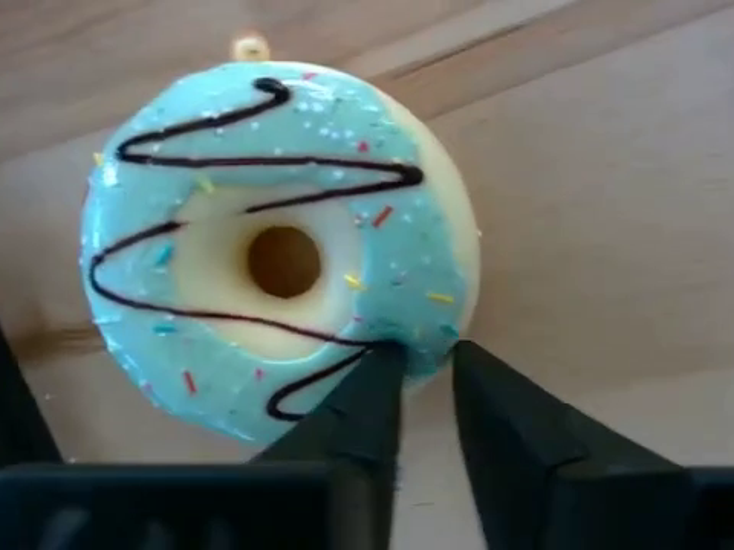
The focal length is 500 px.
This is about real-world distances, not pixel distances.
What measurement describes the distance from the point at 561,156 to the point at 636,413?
7.0 cm

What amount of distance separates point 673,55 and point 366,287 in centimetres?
8.4

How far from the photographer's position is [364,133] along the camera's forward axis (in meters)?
0.09

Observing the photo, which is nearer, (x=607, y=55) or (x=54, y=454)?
(x=607, y=55)

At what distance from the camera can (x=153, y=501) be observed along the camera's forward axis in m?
0.04

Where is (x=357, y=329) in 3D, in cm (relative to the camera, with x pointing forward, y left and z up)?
(10.0, 0.2, -1.1)

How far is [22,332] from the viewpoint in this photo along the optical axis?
0.518 ft

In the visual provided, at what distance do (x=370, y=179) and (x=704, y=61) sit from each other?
0.08 metres

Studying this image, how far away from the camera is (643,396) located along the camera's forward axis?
0.410 ft

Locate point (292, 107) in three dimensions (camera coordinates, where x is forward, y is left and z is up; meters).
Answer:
(0.093, 0.014, 0.031)

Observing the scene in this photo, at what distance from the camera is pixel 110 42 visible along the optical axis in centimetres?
12.8

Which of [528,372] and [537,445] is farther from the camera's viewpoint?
[528,372]

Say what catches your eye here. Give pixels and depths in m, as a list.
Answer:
- green-iced donut (279, 262): 0.120 m

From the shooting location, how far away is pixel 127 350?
0.349 ft

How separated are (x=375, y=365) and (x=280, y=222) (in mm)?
37

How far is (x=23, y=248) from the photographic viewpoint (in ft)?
0.49

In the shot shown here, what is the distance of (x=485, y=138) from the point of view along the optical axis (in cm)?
11.6

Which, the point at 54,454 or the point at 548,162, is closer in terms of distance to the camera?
the point at 548,162
